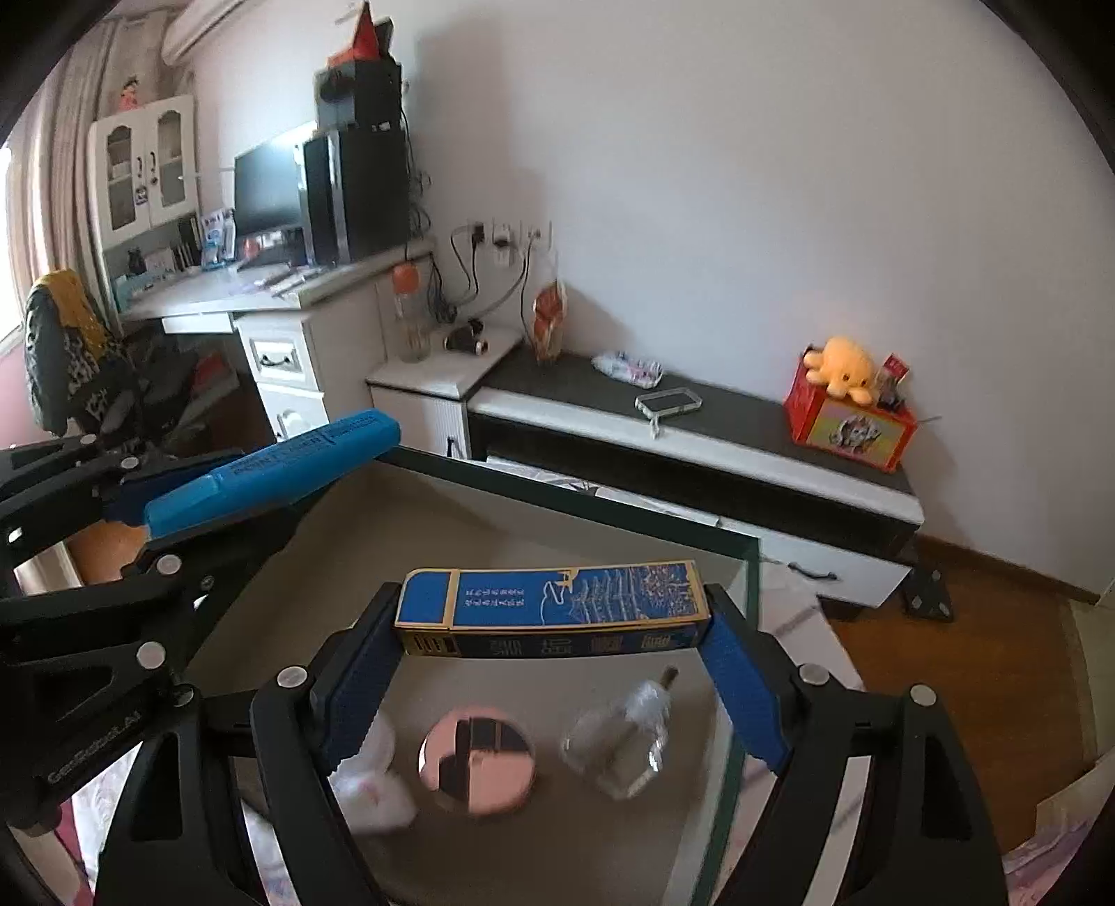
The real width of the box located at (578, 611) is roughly 2.2cm.
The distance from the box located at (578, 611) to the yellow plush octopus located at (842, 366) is 99.9cm.
